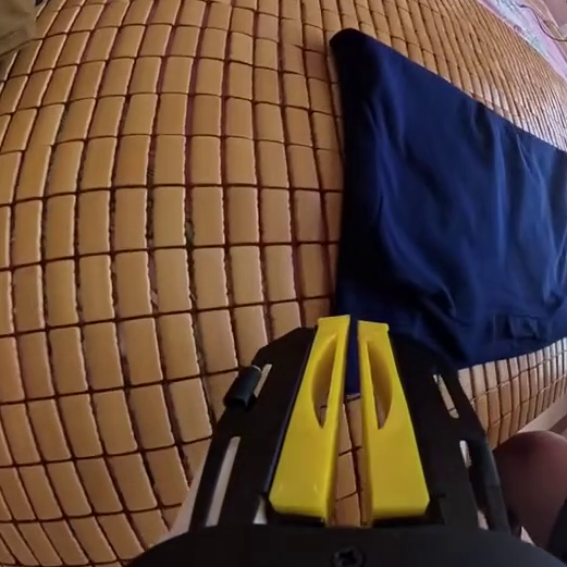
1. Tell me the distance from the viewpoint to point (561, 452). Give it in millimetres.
Around 271 mm.
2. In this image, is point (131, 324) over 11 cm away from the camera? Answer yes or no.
Yes.
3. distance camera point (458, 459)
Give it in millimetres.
The depth is 57 mm.
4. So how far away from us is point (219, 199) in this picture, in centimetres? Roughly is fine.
Somewhere near 19 cm.
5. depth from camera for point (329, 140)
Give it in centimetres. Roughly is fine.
Looks like 22 cm.
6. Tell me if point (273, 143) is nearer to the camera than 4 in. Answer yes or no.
No.
